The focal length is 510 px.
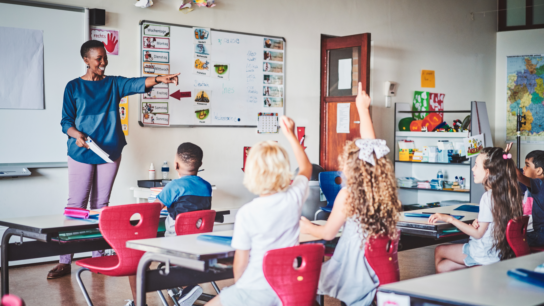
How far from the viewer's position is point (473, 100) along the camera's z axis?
8.18 m

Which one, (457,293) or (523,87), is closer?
(457,293)

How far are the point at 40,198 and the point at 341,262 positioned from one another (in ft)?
10.0

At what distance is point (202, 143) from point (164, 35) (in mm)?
1112

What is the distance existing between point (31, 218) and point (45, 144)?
5.66 ft

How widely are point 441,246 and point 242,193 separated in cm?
271

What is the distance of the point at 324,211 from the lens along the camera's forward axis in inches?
189

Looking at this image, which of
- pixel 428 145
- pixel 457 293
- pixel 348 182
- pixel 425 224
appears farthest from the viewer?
pixel 428 145

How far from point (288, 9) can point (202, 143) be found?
1859 millimetres

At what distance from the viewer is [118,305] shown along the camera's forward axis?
10.6ft

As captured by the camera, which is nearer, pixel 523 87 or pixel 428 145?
pixel 428 145

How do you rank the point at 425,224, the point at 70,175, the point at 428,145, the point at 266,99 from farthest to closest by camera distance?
the point at 428,145 > the point at 266,99 > the point at 70,175 > the point at 425,224

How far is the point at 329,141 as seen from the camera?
6.07 m

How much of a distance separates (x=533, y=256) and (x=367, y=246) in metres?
0.63

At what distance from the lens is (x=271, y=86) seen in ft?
18.5

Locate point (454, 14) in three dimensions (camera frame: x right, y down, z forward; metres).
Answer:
(2.76, -2.09, 7.77)

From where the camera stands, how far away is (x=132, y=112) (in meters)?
4.70

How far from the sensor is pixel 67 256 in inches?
157

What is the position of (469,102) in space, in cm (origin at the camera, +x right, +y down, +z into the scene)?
(307, -78, 800)

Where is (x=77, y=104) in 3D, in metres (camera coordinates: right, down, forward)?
(-1.48, -0.37, 3.92)

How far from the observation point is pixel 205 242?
6.92 feet

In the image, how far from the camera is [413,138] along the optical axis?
6773 mm

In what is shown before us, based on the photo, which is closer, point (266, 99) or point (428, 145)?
point (266, 99)
